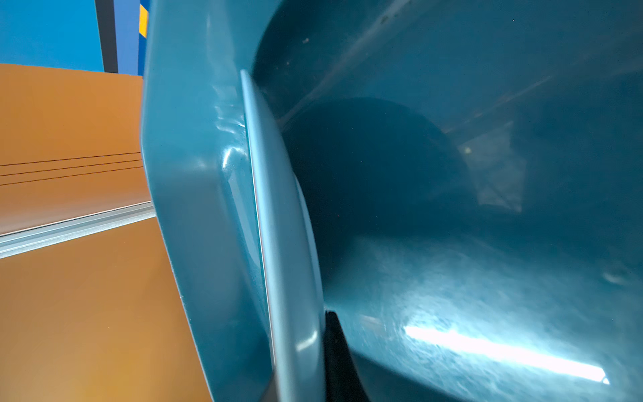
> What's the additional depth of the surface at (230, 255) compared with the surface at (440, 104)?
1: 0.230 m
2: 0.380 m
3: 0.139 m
3
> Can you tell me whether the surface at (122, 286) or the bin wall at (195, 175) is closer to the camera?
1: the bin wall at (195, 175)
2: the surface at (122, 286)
1
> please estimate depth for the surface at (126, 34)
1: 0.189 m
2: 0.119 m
1
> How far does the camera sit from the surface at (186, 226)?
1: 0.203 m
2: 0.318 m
1
